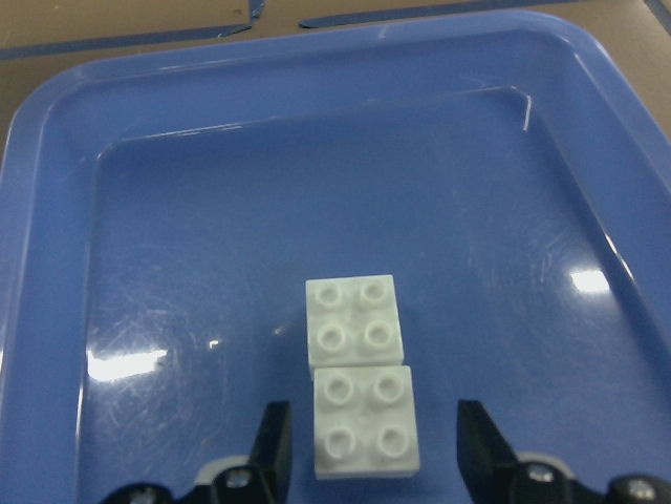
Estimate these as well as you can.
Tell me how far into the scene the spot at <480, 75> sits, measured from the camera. Around 248 mm.
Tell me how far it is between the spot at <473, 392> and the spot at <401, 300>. Around 43 mm.
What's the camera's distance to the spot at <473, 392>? Around 176 mm.
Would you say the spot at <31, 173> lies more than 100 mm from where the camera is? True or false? True.
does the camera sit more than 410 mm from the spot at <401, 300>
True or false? False.
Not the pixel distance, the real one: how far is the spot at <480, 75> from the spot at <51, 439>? Around 243 mm.
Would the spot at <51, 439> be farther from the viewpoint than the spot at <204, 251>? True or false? False.
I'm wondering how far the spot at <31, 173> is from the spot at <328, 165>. Around 123 mm.
